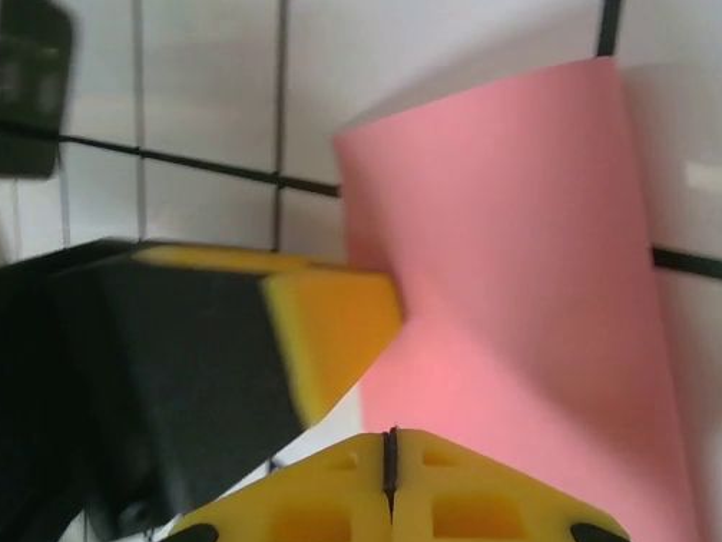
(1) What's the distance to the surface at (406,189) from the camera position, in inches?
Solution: 5.6 inches
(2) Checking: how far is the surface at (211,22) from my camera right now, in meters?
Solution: 0.194 meters
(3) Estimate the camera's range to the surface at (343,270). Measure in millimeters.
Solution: 147 millimeters
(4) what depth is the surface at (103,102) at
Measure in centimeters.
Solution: 26.8 centimeters
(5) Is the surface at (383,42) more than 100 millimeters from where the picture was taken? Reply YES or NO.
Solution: YES
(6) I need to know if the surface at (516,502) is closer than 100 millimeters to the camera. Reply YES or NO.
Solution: YES
